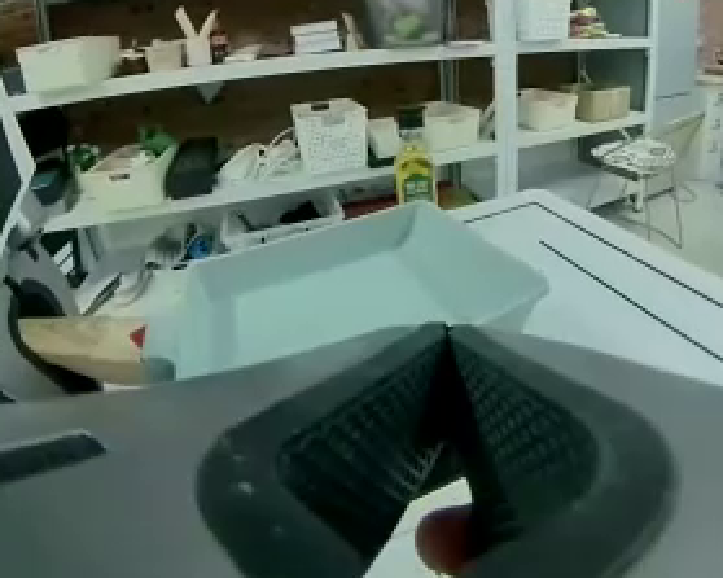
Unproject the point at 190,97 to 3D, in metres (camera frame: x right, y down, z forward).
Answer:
(-0.864, -0.850, 1.701)

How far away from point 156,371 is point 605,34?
204.0 centimetres

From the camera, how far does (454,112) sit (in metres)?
1.565

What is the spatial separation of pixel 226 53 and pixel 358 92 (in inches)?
31.85

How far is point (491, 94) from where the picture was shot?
6.340 ft

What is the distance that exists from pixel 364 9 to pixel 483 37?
936 mm

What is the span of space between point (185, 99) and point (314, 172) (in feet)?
2.902

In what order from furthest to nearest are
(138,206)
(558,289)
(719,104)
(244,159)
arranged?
1. (719,104)
2. (244,159)
3. (138,206)
4. (558,289)

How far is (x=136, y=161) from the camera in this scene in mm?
1211

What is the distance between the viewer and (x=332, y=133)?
130.6 cm

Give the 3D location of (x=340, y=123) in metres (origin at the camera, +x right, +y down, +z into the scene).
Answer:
(-0.089, -0.568, 1.294)

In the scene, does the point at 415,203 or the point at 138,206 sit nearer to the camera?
the point at 415,203

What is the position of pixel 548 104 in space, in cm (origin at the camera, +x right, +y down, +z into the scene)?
(82.8, -78.2, 146.1)

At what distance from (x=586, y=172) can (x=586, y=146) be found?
21.2 cm

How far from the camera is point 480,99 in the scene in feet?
6.373

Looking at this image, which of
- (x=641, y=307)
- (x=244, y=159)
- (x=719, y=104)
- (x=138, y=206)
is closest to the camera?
(x=641, y=307)

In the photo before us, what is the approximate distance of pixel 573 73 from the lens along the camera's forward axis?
199.7cm

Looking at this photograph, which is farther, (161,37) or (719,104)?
(719,104)

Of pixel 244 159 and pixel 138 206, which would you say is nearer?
pixel 138 206

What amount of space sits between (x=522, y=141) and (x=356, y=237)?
150.1 cm

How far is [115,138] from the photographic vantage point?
5.696 feet

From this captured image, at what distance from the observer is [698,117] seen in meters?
1.223

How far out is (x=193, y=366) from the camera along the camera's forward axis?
0.767 ft
